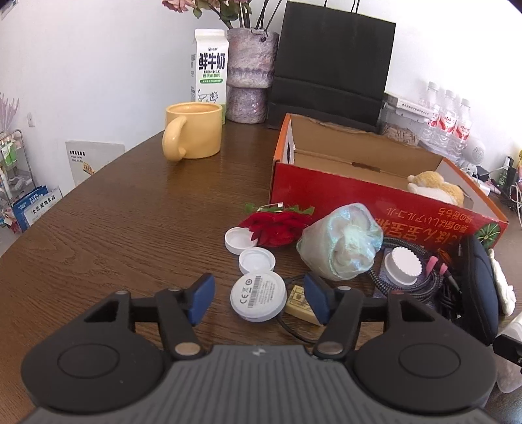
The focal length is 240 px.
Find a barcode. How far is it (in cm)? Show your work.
Pixel: (258, 277)
Edges: (250, 308), (259, 275)
Size in pixels = sqrt((259 - 250)^2 + (308 - 275)^2) = 34 px
Real size ≈ 2.3 cm
Depth = focal length * real size / size in pixels = 240 * 2.3 / 34 = 16.2 cm
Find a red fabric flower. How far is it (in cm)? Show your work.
Pixel: (272, 228)
Edges: (274, 212), (276, 246)
Size in pixels = sqrt((276 - 274)^2 + (246 - 212)^2) = 34 px
Real size ≈ 3.0 cm
Depth = focal length * real size / size in pixels = 240 * 3.0 / 34 = 21.2 cm
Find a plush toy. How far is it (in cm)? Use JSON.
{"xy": [436, 186], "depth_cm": 28.8}
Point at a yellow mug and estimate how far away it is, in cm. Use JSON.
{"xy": [192, 131], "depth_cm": 34.0}
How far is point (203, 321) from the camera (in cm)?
15.9
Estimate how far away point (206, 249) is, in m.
0.217
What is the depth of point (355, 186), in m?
0.211
